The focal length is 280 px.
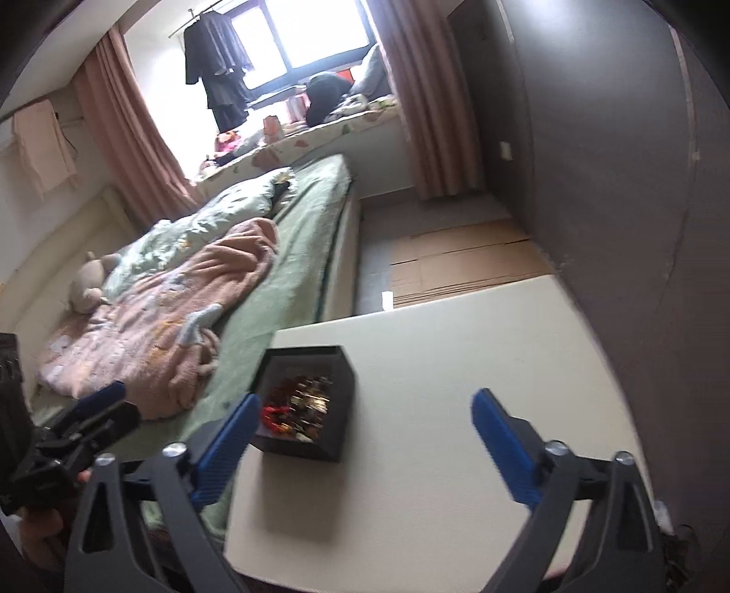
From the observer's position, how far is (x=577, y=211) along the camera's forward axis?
0.671m

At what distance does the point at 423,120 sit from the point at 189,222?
4.308ft

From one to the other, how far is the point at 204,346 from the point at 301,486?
0.311m

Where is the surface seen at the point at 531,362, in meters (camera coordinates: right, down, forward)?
(0.190, 0.059, 0.276)

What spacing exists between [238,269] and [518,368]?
606mm

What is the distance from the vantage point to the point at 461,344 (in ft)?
1.083

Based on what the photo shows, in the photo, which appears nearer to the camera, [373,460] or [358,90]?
[373,460]

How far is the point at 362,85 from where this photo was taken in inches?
57.33

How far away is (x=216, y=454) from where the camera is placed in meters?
0.073

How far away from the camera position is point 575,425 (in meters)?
0.205

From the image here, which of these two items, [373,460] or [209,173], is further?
[209,173]

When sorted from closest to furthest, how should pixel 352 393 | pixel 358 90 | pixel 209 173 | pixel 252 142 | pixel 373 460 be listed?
pixel 373 460 → pixel 352 393 → pixel 358 90 → pixel 209 173 → pixel 252 142

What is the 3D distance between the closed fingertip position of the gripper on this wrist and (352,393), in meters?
0.204

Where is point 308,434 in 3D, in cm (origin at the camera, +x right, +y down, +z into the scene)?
(-6.0, 13.3, 27.8)

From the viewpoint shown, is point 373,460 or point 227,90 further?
point 227,90

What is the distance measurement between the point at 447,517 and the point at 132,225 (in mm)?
2858

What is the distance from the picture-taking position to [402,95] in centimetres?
118.3

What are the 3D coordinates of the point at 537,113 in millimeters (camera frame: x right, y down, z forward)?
(620, -707, 670)

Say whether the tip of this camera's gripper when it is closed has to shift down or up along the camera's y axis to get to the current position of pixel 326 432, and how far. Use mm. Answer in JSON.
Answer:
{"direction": "down", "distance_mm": 78}

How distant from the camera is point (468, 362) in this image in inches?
12.16

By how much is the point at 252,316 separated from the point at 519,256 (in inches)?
42.70

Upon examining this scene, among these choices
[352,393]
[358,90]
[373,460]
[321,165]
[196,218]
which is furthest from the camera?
[358,90]

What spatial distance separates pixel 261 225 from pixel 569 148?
3.187ft

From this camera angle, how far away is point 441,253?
1.262 meters

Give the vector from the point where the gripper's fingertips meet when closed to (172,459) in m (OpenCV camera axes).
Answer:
(-0.058, 0.007, -0.069)

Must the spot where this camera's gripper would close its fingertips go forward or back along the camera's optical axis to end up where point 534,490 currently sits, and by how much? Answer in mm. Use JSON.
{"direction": "back", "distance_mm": 73}

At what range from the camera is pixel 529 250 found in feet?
3.560
